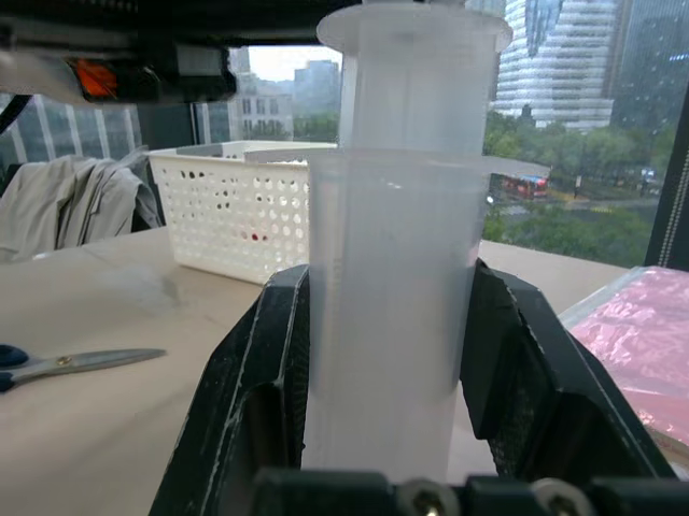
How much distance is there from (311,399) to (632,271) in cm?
37.4

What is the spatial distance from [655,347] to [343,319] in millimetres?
267

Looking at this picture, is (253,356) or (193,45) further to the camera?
(193,45)

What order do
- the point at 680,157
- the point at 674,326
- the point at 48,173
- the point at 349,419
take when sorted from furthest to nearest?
the point at 48,173, the point at 680,157, the point at 674,326, the point at 349,419

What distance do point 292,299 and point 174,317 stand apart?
33.3cm

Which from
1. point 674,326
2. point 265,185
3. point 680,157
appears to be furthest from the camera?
point 680,157

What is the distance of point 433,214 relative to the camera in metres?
0.078

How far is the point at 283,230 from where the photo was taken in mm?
403

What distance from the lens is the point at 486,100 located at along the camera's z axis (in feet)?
0.269

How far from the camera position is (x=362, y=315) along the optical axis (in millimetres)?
82

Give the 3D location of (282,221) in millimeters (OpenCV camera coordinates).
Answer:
(-53, -34, 400)

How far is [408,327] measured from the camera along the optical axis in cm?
8.2

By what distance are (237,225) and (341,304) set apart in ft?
1.196

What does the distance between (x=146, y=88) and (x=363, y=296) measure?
0.080 m

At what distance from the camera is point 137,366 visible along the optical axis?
0.307m

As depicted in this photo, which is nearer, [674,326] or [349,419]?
[349,419]

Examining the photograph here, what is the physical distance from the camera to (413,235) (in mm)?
78

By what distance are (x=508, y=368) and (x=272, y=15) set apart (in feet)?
0.316

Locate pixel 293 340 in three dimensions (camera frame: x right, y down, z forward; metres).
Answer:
(-0.007, 0.013, 0.069)

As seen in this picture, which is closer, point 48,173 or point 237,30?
point 237,30

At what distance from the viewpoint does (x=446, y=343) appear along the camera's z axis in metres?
0.084

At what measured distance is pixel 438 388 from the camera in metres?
0.088

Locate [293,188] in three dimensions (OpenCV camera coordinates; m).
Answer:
(-0.041, -0.062, 0.382)
